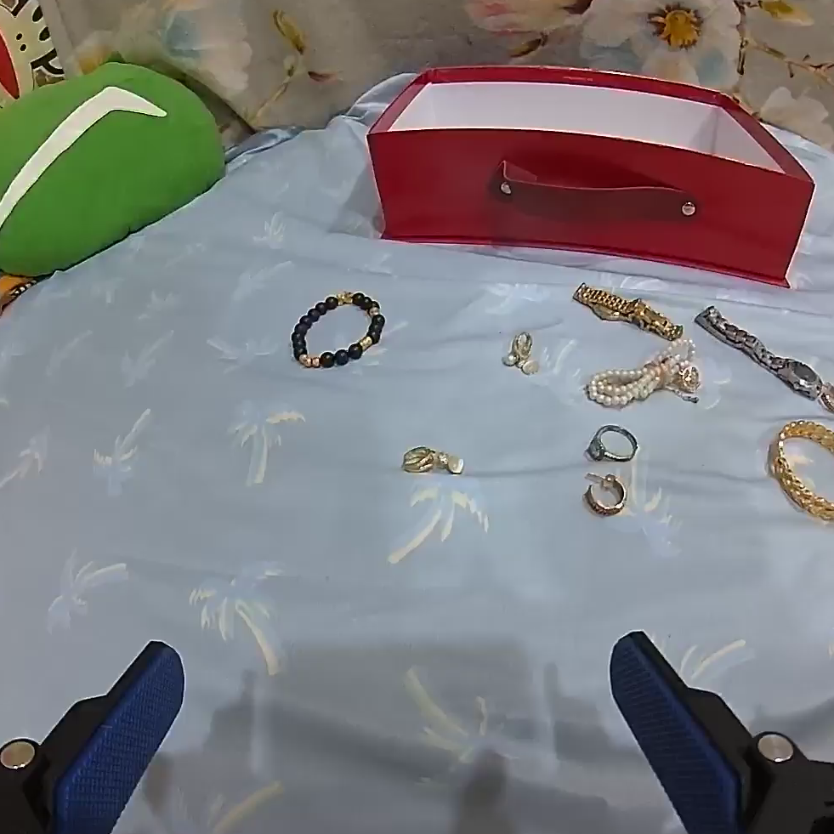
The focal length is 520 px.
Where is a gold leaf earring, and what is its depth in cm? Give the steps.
Location: (433, 461)
Opposite edges: (403, 459), (463, 461)
Size in pixels = √((463 − 403)² + (461 − 459)²) = 60 px
Actual size ≈ 2.7 cm
Distance = focal length × actual size / size in pixels = 520 × 2.7 / 60 = 23.4 cm
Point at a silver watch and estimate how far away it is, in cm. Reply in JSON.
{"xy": [767, 355], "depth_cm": 24.5}
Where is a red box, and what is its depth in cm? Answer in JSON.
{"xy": [587, 207], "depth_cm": 30.1}
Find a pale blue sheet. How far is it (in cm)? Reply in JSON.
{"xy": [69, 530], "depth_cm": 23.7}
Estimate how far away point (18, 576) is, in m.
0.224
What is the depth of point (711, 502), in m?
0.199
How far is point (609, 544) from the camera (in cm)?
19.5
